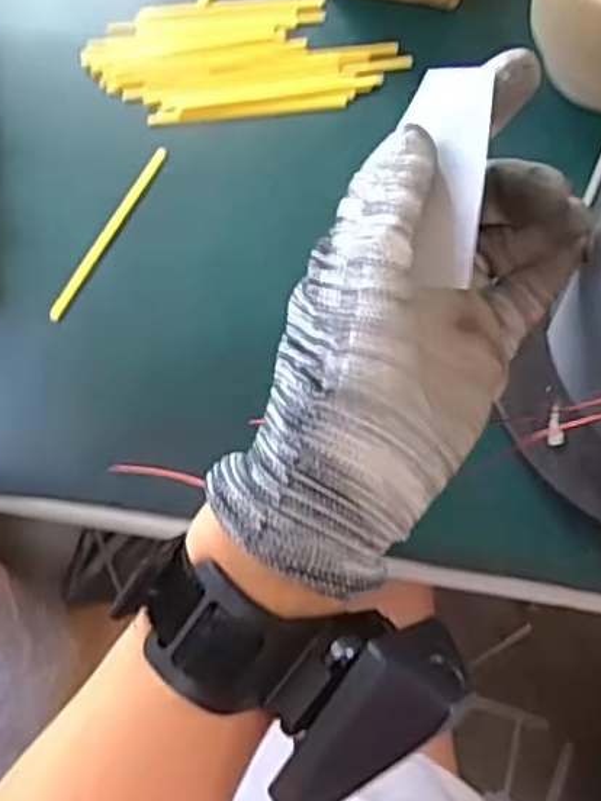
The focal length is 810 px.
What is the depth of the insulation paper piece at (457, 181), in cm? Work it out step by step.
Edge pixels: (450, 68), (433, 287)
Physical span ≈ 6.9 cm
Apparent span = √((450 − 433)² + (287 − 68)²) = 220 px
Depth = focal length × physical span / apparent span = 810 × 6.9 / 220 = 25.4 cm
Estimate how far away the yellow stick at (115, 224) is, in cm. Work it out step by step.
Edge pixels: (165, 148), (51, 322)
Physical span ≈ 10.9 cm
Apparent span = √((165 − 51)² + (322 − 148)²) = 208 px
Depth = focal length × physical span / apparent span = 810 × 10.9 / 208 = 42.4 cm
